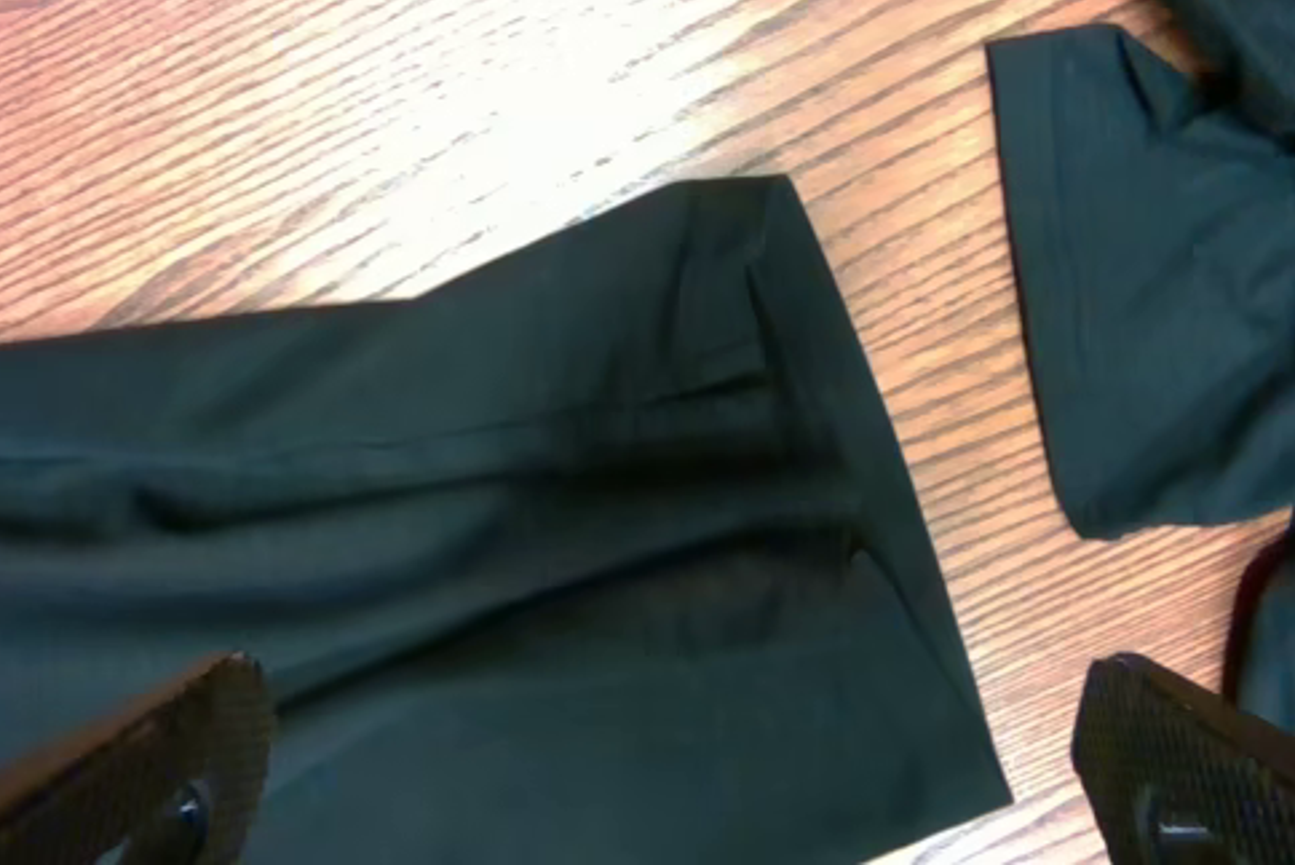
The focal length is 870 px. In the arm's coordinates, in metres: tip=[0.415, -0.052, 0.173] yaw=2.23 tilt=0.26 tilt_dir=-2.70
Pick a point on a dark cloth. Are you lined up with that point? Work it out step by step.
Dark cloth: pixel (523, 494)
Where the gripper would land: (641, 392)
Error right in the picture ≈ -0.037 m
Error up in the picture ≈ -0.032 m
Picture right, in the arm's axes = (cos(yaw), sin(yaw)) = (cos(2.23), sin(2.23)) = (-0.612, 0.790)
Picture up, in the arm's axes = (-sin(yaw), cos(yaw)) = (-0.790, -0.612)
Move = error right · picture right + error up · picture up = -0.037 · (-0.612, 0.790) + (-0.032) · (-0.790, -0.612) = (0.048, -0.010) m
Goal = tip + move = (0.415, -0.052) + (0.048, -0.010) = (0.463, -0.062) m
Length of the move = √(0.048² + (-0.010)²) = 0.049 m
Lined up (within 0.02 m)? 0.049 ≥ 0.02, so no
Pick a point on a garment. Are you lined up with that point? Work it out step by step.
Garment: pixel (1272, 218)
Where the gripper would land: (641, 392)
Error right in the picture ≈ 0.194 m
Error up in the picture ≈ 0.055 m
Picture right, in the arm's axes = (cos(yaw), sin(yaw)) = (cos(2.23), sin(2.23)) = (-0.612, 0.790)
Picture up, in the arm's axes = (-sin(yaw), cos(yaw)) = (-0.790, -0.612)
Move = error right · picture right + error up · picture up = 0.194 · (-0.612, 0.790) + 0.055 · (-0.790, -0.612) = (-0.162, 0.120) m
Goal = tip + move = (0.415, -0.052) + (-0.162, 0.120) = (0.253, 0.068) m
Length of the move = √((-0.162)² + 0.120²) = 0.202 m
Lined up (within 0.02 m)? 0.202 ≥ 0.02, so no
